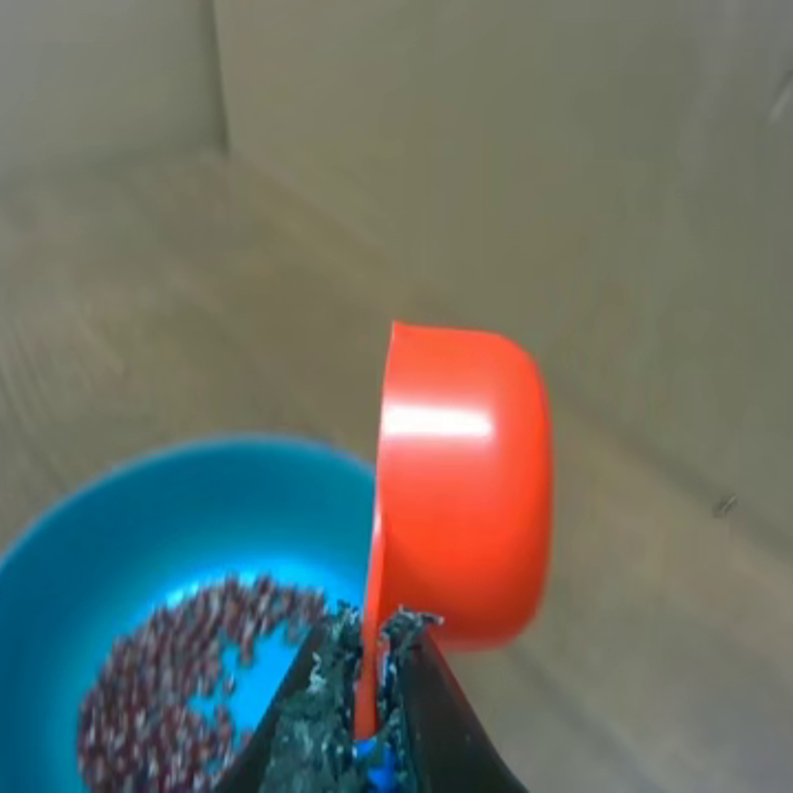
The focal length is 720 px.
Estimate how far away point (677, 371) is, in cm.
42.0
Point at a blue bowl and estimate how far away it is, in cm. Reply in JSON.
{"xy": [250, 505], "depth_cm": 32.5}
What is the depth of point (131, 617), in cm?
31.1
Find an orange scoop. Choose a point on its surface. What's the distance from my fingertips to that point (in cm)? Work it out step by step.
Where the fingertips would meet: pixel (387, 655), depth ≈ 9.5 cm
Orange scoop: pixel (461, 551), depth ≈ 11.2 cm
Forward = object depth - fingertip depth = 11.2 - 9.5 = 1.7 cm
Right of the fingertips ≈ 1.2 cm
Down from the fingertips ≈ -1.0 cm
Total distance = √(forward² + right² + down²) = √(1.7² + 1.2² + (-1.0)²) = 2.3 cm
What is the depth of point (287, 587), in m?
0.324
